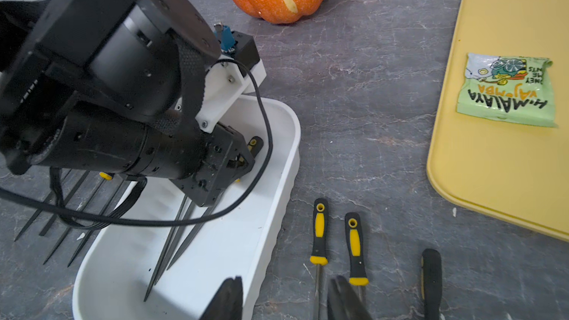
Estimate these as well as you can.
The TCP must translate sideways to align with the black handle at x=317, y=257, by 3cm right.
Aligning the TCP with the black-and-yellow handle at x=353, y=220 requires a shift to the right.
For the fingertips to be even with the black-and-yellow handle at x=353, y=220, the arm must advance 13cm.
